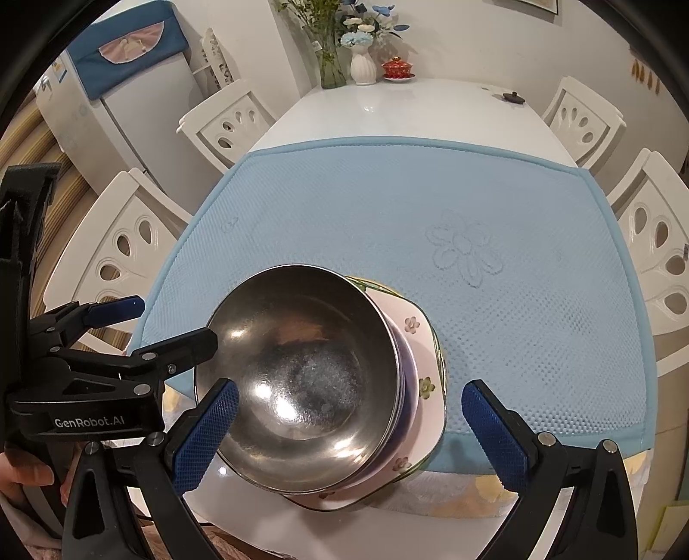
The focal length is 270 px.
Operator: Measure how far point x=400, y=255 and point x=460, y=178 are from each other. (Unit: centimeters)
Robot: 18.5 cm
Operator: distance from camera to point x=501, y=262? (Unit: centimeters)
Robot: 27.7 cm
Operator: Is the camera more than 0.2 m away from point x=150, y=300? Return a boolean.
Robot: true
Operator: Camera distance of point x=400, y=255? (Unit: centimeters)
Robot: 30.9 cm
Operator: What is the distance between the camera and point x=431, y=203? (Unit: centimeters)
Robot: 34.1 cm
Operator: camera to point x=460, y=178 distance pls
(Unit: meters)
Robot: 0.356 m
